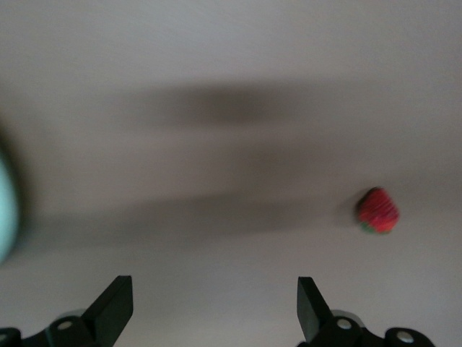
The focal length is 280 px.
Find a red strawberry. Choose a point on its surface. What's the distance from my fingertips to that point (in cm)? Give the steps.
Where the fingertips would meet: at (215, 282), depth ~ 16.4 cm
Red strawberry: at (377, 211), depth ~ 23.8 cm
Ahead = object depth - fingertip depth = 23.8 - 16.4 = 7.4 cm
Right of the fingertips ~ 13.4 cm
Down from the fingertips ~ -3.2 cm
Total distance = sqrt(ahead**2 + right**2 + down**2) = sqrt(7.4**2 + 13.4**2 + (-3.2)**2) = 15.6 cm
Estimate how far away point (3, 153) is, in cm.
21.8
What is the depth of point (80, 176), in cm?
23.1
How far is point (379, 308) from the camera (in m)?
0.314
